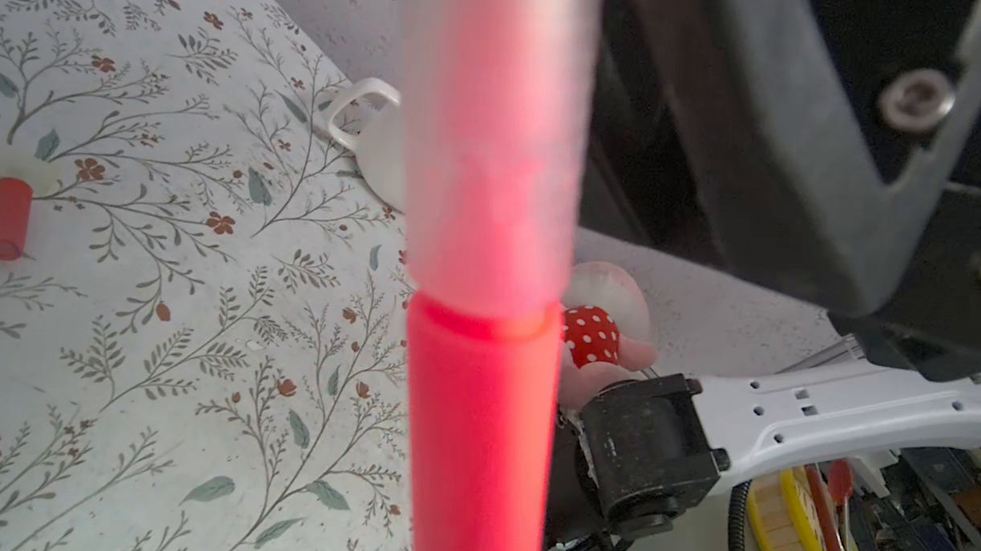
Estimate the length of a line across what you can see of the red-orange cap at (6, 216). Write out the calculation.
Real span ~ 4.2 cm
Edges: (0, 260), (13, 177)
Apparent span = sqrt((13 - 0)**2 + (260 - 177)**2) = 84 px
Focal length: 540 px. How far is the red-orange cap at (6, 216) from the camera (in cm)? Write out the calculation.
Distance from the camera = focal length * real span / apparent span = 540 * 4.2 / 84 = 27.0 cm
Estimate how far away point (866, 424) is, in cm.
32.8
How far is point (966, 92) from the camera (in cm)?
6.6
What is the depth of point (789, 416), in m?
0.334
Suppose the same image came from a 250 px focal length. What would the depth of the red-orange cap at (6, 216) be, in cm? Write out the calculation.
Distance from the camera = focal length * real span / apparent span = 250 * 4.2 / 84 = 12.5 cm
